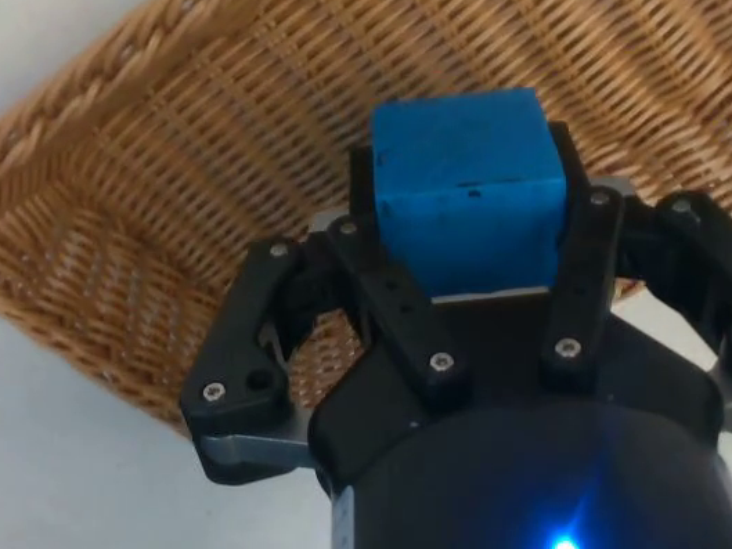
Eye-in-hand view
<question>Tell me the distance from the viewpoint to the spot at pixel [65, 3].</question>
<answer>I'd say 294 millimetres.</answer>
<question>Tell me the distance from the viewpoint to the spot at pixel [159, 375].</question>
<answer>I'd say 343 millimetres.</answer>
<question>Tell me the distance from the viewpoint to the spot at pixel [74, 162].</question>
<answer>I'd say 321 millimetres.</answer>
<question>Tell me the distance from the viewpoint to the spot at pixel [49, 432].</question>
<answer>I'd say 454 millimetres.</answer>
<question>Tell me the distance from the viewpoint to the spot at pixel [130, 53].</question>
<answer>I'd say 245 millimetres.</answer>
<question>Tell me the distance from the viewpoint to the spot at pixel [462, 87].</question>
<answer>I'd say 311 millimetres.</answer>
